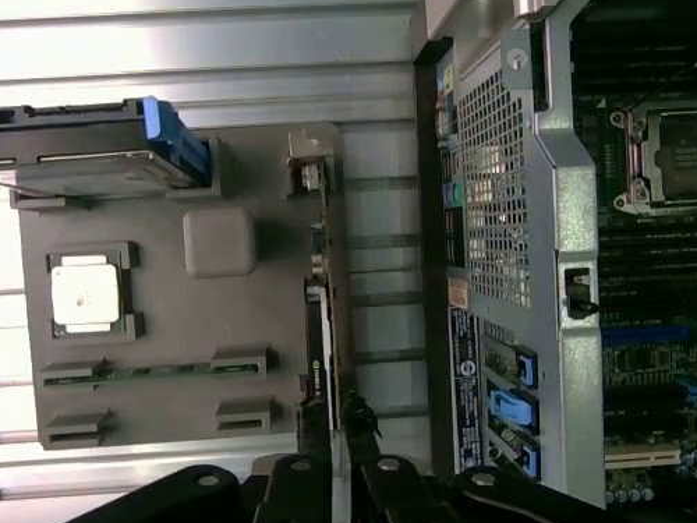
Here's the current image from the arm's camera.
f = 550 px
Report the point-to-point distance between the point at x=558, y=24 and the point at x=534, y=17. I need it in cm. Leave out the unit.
1.2
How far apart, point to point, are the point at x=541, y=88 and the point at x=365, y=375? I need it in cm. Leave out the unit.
22.7
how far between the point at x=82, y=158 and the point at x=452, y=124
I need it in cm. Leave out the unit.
21.6
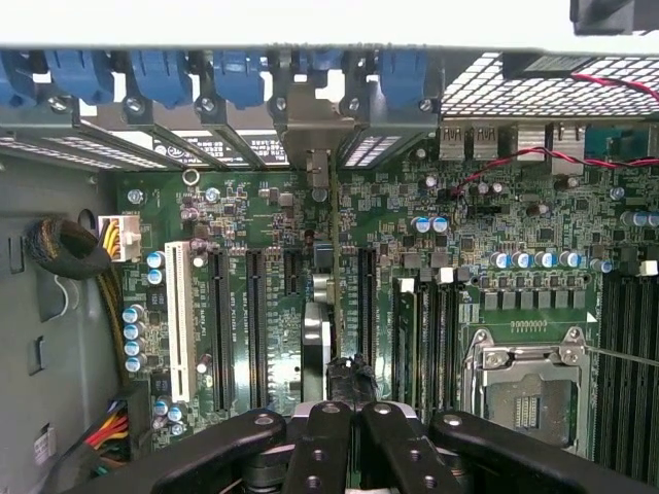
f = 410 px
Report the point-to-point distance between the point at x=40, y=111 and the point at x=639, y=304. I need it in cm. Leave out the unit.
29.9
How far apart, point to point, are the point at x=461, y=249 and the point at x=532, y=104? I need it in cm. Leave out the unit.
8.6
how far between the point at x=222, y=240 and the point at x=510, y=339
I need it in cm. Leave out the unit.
17.5
